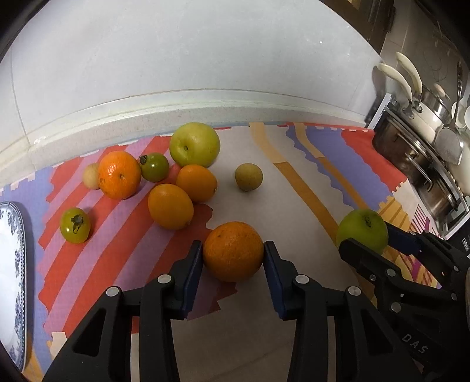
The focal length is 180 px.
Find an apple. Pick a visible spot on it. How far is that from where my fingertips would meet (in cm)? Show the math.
Where the fingertips would meet: pixel (232, 247), depth ≈ 13.1 cm
Apple: pixel (194, 143), depth ≈ 15.2 cm
Forward = object depth - fingertip depth = 15.2 - 13.1 = 2.1 cm
Right of the fingertips ≈ -3.3 cm
Down from the fingertips ≈ -8.4 cm
Straight-line distance = √(forward² + right² + down²) = √(2.1² + (-3.3)² + (-8.4)²) = 9.3 cm
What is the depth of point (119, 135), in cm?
16.7
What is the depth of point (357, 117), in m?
0.357
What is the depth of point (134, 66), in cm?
12.8
